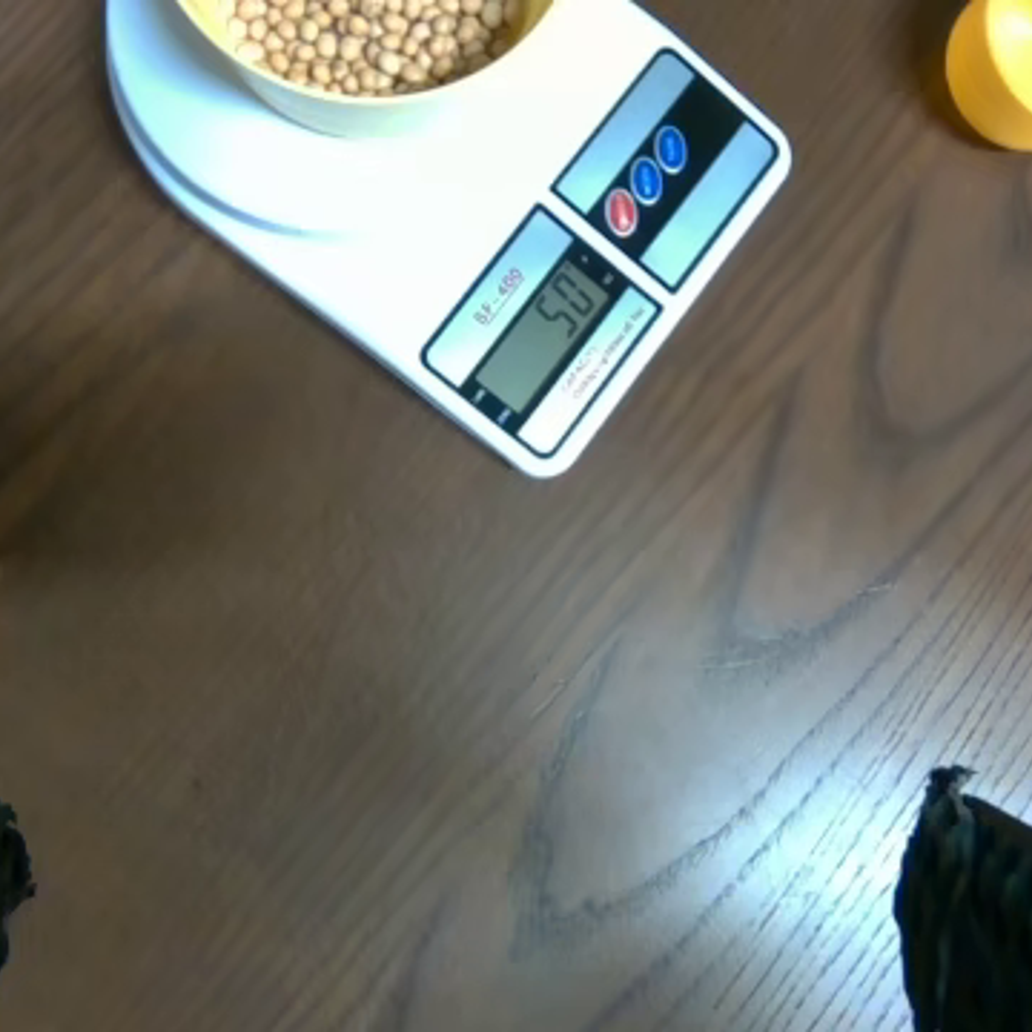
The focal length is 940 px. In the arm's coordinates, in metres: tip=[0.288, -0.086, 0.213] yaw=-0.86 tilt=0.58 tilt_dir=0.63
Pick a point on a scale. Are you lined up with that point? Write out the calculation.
Scale: at (503, 242)
Going straight down, the gripper lands at: (429, 697)
Offset right in the image: about 0.021 m
Offset up in the image: about 0.150 m
Image right, in the arm's axes = (cos(yaw), sin(yaw)) = (cos(-0.86), sin(-0.86)) = (0.652, -0.758)
Image up, in the arm's axes = (-sin(yaw), cos(yaw)) = (0.758, 0.652)
Move = offset right * image right + offset up * image up = 0.021 * (0.652, -0.758) + 0.150 * (0.758, 0.652) = (0.127, 0.082) m
Goal = tip + move = (0.288, -0.086) + (0.127, 0.082) = (0.415, -0.004) m
Length of the move = sqrt(0.127^2 + 0.082^2) = 0.151 m
Lined up (within 0.02 m)? 0.151 >= 0.02, so no
